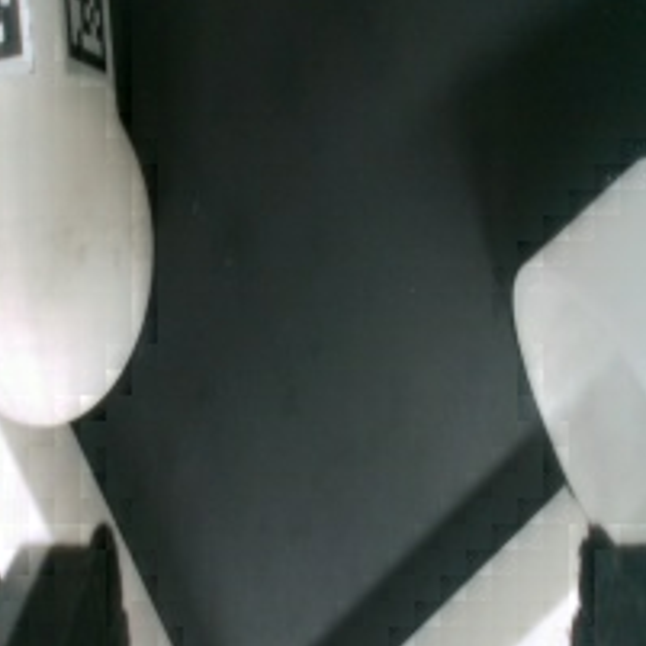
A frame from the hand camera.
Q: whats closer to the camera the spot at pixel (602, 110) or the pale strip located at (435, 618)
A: That's the spot at pixel (602, 110).
